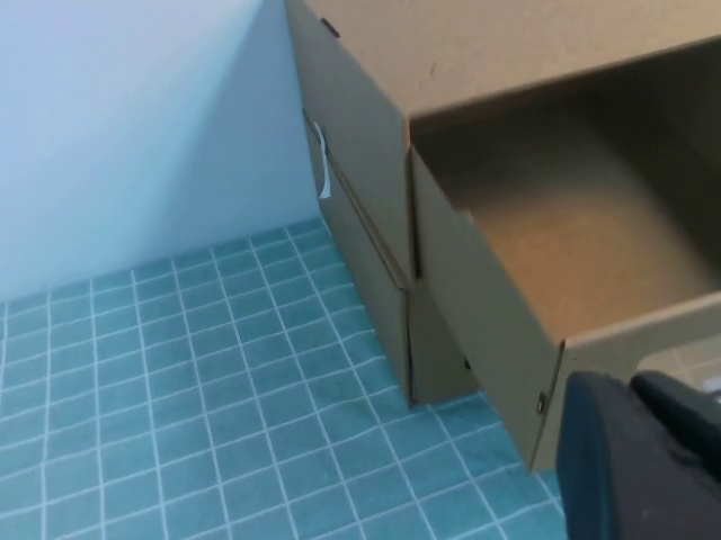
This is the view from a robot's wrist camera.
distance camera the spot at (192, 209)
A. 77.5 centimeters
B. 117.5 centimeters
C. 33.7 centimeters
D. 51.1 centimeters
A
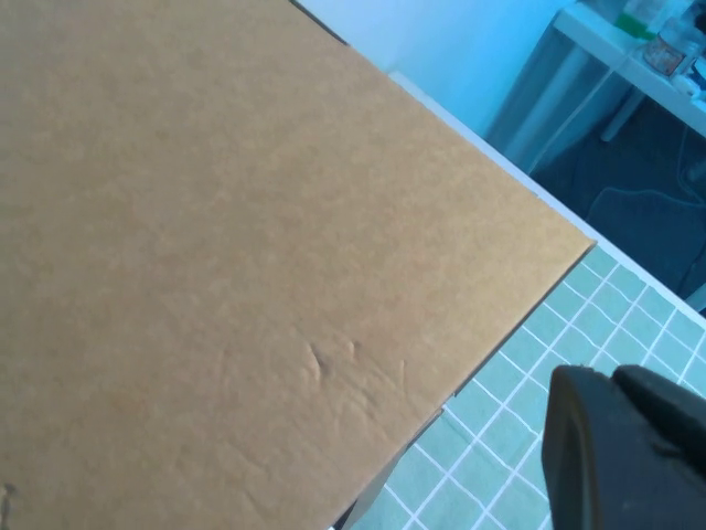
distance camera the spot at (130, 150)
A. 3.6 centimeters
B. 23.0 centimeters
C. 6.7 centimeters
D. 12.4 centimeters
B
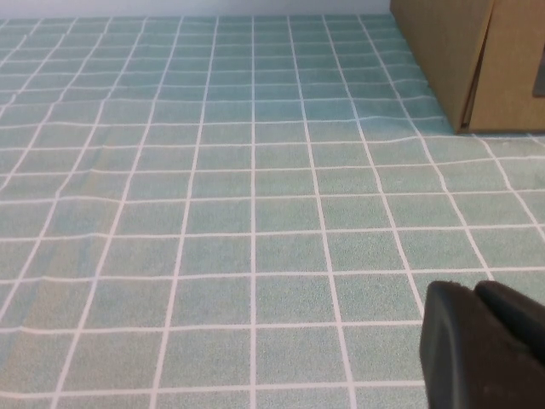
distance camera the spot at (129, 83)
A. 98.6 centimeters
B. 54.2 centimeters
B
